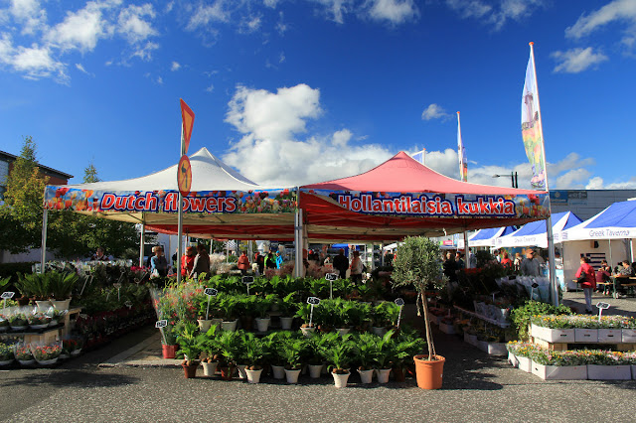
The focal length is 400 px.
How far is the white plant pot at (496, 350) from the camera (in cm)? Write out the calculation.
Edges: (487, 350), (507, 350)
Actual size ≈ 31.9 cm
Size in the image = 507 − 487 = 20 px
Distance from the camera = focal length × actual size ÷ size in the image = 400 × 31.9 ÷ 20 = 638.0 cm
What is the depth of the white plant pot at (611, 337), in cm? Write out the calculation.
Edges: (597, 336), (621, 336)
Actual size ≈ 32.1 cm
Size in the image = 621 − 597 = 24 px
Distance from the camera = focal length × actual size ÷ size in the image = 400 × 32.1 ÷ 24 = 535.0 cm
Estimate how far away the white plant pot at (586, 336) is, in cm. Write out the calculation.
Edges: (574, 335), (597, 335)
Actual size ≈ 31.3 cm
Size in the image = 597 − 574 = 23 px
Distance from the camera = focal length × actual size ÷ size in the image = 400 × 31.3 ÷ 23 = 544.3 cm
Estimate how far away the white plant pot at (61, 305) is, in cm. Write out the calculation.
Edges: (50, 301), (71, 300)
Actual size ≈ 31.8 cm
Size in the image = √((71 − 50)² + (301 − 300)²) = 21 px
Distance from the camera = focal length × actual size ÷ size in the image = 400 × 31.8 ÷ 21 = 605.7 cm
